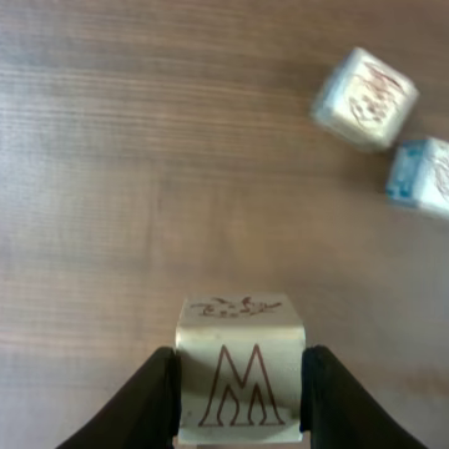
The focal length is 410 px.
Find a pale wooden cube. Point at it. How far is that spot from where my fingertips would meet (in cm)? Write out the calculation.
Where the fingertips would meet: at (240, 369), depth ≈ 9.5 cm
Pale wooden cube: at (238, 329), depth ≈ 9.3 cm
Ahead = object depth - fingertip depth = 9.3 - 9.5 = -0.2 cm
Right of the fingertips ≈ 0.0 cm
Down from the fingertips ≈ -1.0 cm
Straight-line distance = √(ahead² + right² + down²) = √((-0.2)² + 0.0² + (-1.0)²) = 1.0 cm
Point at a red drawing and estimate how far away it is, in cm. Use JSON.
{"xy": [270, 419], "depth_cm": 9.3}
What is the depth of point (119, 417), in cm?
6.2
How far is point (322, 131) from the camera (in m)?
0.210
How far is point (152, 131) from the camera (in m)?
0.201
